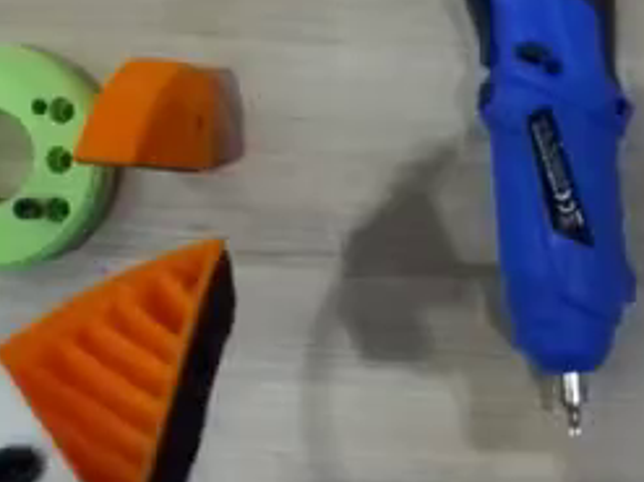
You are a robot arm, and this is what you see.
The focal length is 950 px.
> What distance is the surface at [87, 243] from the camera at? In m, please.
0.403 m, roughly.
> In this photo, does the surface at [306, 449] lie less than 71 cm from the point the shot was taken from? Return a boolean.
true
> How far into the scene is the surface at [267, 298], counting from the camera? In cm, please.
Depth: 39.3 cm.
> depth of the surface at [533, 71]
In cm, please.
Approximately 33.2 cm.
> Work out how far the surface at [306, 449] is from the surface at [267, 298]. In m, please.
Estimated: 0.064 m.
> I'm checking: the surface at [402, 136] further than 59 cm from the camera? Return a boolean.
false
